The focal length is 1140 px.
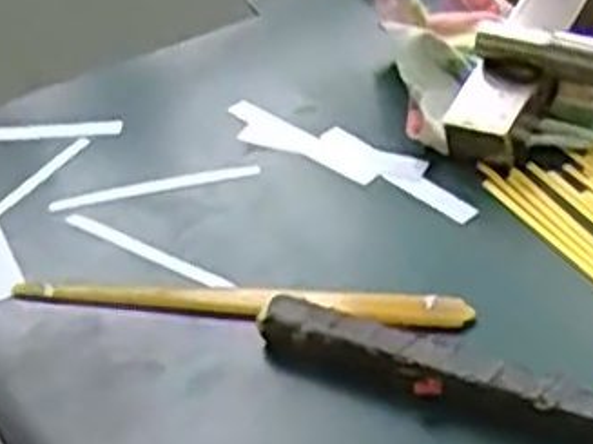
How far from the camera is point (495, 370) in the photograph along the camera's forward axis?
0.465m

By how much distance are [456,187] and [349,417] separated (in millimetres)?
169

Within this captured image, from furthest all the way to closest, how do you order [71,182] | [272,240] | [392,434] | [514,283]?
[71,182]
[272,240]
[514,283]
[392,434]

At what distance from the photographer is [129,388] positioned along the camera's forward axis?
500 millimetres

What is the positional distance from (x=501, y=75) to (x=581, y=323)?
0.174m

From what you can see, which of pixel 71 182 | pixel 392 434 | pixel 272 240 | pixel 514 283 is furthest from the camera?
pixel 71 182

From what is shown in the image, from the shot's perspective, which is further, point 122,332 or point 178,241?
point 178,241

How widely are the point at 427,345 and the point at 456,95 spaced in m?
0.176

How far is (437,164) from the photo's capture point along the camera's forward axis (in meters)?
0.614

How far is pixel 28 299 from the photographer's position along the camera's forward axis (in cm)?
55.3

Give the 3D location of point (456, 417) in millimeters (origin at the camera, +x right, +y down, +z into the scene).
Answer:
(65, 80, 463)

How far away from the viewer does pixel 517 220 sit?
563 mm

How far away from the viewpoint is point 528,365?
1.544ft

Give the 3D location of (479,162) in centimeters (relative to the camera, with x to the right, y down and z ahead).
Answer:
(9.8, -3.2, 60.7)

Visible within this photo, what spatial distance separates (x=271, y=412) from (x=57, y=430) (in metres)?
0.091

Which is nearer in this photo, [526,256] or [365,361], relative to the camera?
[365,361]

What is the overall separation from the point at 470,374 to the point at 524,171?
16.2cm

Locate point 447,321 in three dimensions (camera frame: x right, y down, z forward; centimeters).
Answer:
(6.7, 4.5, 50.9)

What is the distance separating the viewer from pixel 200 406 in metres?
0.485

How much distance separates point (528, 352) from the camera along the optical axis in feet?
1.576

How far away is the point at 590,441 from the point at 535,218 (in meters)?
0.154

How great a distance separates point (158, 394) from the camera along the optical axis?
0.492 metres

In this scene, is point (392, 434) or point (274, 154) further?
point (274, 154)
